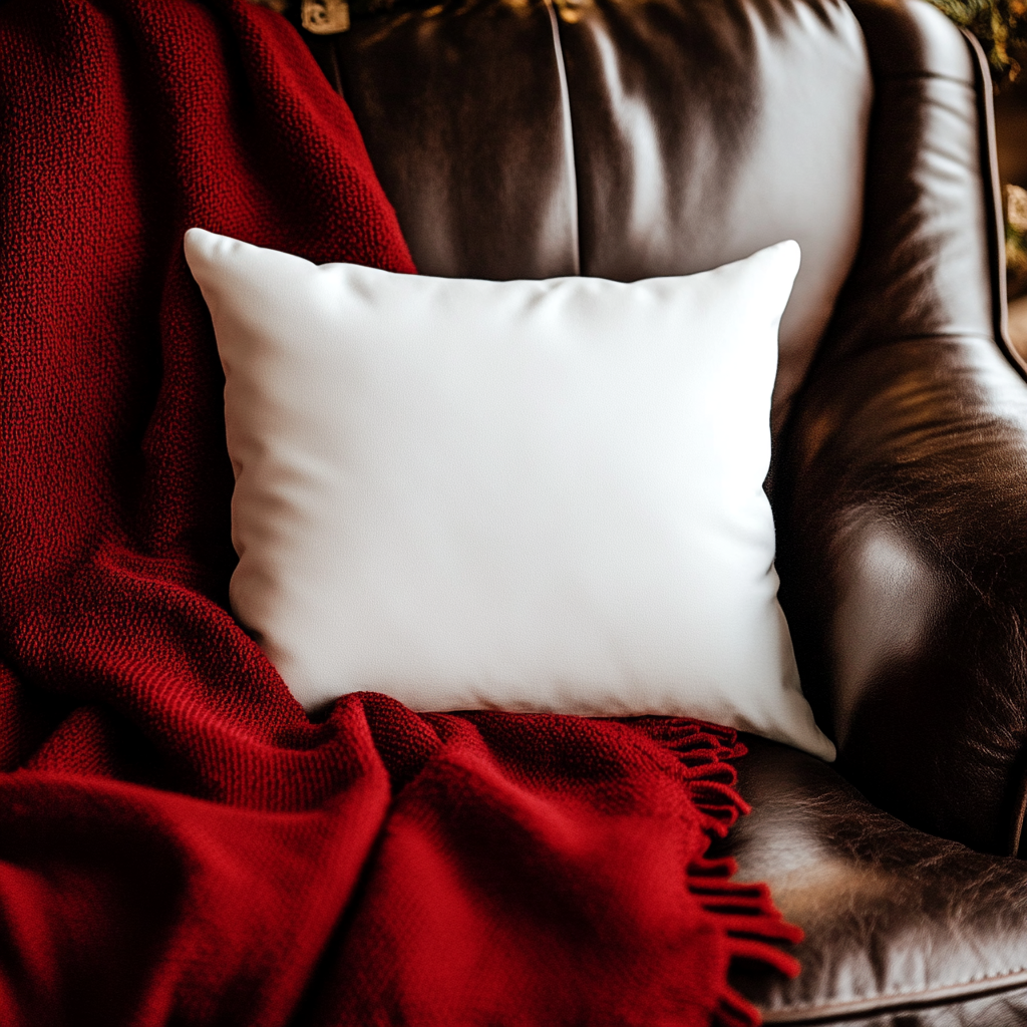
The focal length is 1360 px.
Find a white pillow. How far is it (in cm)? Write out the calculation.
Location: (508, 484)
Endpoints: (226, 397), (775, 572)
Span in pixels = √((775 − 226)² + (572 − 397)²) = 576 px
Actual span ≈ 43.0 cm
Distance from the camera = focal length × actual span / span in pixels = 1360 × 43.0 / 576 = 101.5 cm
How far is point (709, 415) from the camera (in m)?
1.021
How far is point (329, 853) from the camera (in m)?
0.862
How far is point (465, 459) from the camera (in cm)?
100.0
